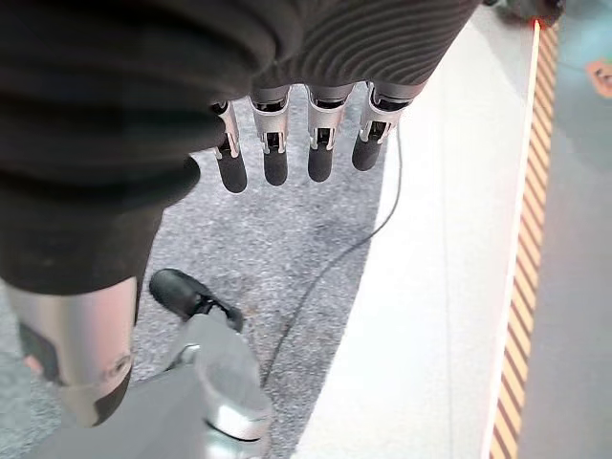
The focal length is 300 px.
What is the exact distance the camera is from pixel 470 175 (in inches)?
33.84

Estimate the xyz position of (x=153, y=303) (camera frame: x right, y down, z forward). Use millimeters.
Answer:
(-267, 110, 574)

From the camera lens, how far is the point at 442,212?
81.1 cm

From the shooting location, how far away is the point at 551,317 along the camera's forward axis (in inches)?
32.73

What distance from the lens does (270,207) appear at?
26.53 inches

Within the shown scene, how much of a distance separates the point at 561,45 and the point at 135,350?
1.631 m

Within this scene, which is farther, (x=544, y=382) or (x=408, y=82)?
(x=544, y=382)

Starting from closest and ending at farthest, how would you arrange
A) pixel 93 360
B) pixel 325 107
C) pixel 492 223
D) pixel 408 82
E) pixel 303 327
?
1. pixel 93 360
2. pixel 408 82
3. pixel 325 107
4. pixel 303 327
5. pixel 492 223

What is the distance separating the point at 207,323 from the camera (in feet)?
1.238

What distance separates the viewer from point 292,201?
69.1 centimetres

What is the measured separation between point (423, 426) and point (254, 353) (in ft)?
1.399

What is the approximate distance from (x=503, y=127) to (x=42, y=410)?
1.308 m

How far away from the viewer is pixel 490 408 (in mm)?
737

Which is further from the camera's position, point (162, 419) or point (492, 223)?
point (492, 223)

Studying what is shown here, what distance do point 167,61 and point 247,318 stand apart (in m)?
0.600

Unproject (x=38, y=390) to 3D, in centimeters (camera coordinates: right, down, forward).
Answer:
(-42.6, 24.1, 49.9)

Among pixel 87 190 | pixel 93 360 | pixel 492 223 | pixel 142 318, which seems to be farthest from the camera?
pixel 492 223

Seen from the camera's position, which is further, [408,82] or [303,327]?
[303,327]

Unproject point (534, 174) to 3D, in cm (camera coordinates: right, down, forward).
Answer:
(72.5, -21.6, 91.3)

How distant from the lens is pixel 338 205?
0.723m

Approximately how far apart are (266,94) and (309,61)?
30 millimetres

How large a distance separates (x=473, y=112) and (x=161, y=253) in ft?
3.143

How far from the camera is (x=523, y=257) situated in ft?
2.778
